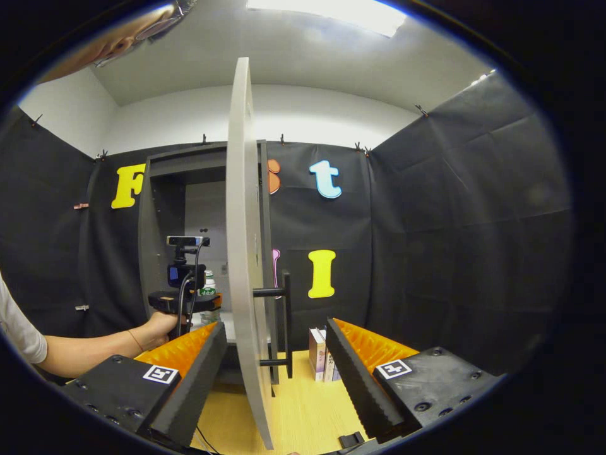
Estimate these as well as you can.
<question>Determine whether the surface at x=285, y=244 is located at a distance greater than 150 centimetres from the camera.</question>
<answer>Nope.</answer>
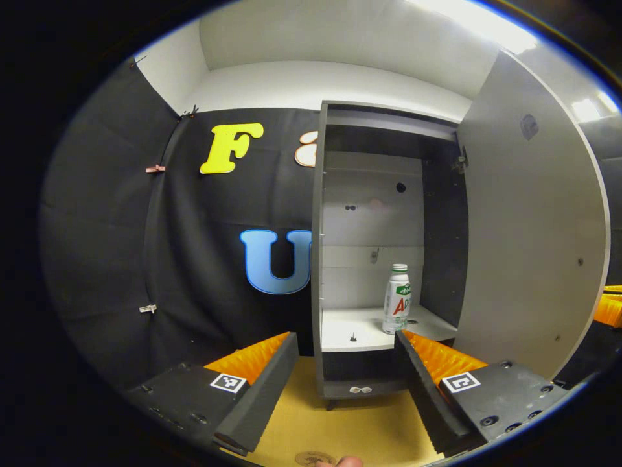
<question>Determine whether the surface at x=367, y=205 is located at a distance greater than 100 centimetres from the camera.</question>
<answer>Nope.</answer>
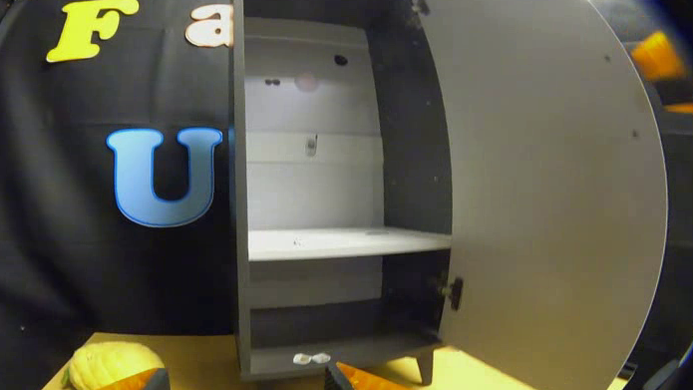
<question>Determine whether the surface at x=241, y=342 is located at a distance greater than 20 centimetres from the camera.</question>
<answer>Yep.</answer>
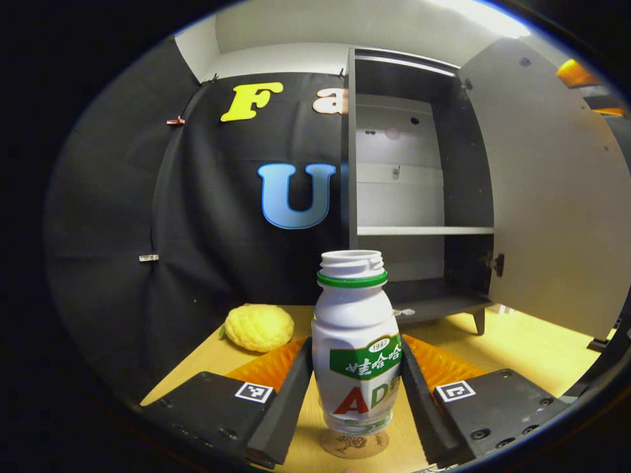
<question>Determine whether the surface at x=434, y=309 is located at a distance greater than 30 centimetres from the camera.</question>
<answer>Yep.</answer>
